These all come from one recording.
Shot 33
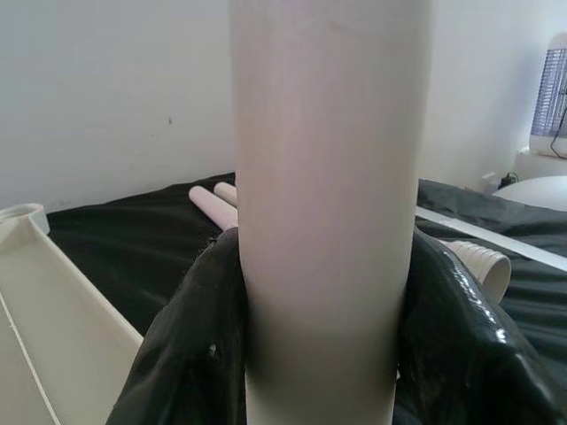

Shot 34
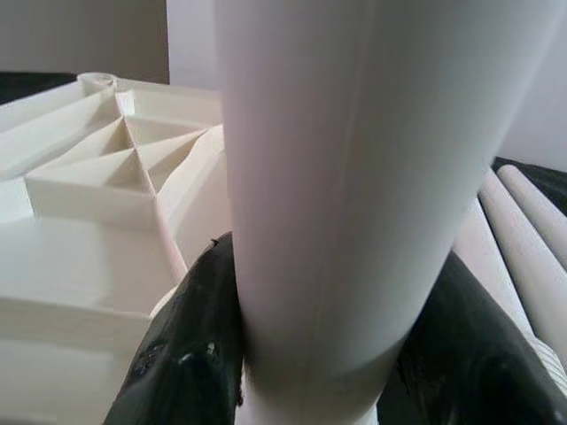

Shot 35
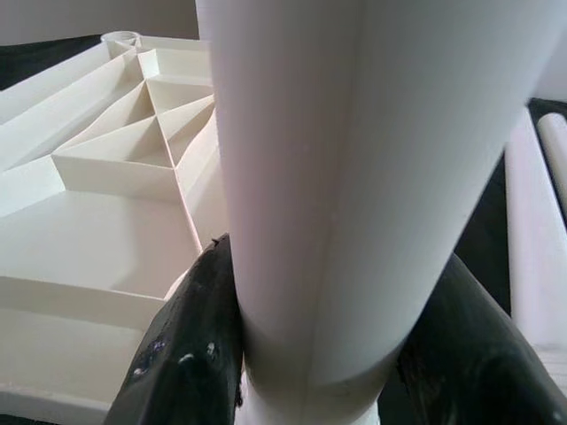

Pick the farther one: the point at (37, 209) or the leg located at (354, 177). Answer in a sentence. Comparing how far the point at (37, 209) and the leg located at (354, 177) are from the camera, the farther is the point at (37, 209).
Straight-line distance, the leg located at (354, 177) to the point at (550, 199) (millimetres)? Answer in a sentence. The distance separating the leg located at (354, 177) and the point at (550, 199) is roughly 320 millimetres.
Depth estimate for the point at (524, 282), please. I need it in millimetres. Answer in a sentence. From the look of it, the point at (524, 282) is 220 millimetres from the camera.
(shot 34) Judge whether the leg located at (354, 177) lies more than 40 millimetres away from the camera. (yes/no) Yes.
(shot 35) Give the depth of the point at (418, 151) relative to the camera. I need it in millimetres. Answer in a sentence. From the look of it, the point at (418, 151) is 51 millimetres from the camera.
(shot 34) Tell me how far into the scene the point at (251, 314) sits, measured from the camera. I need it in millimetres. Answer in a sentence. In camera coordinates, the point at (251, 314) has a depth of 64 millimetres.
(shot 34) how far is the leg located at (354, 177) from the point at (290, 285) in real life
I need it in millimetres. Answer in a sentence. The straight-line distance between the point at (290, 285) and the leg located at (354, 177) is 19 millimetres.
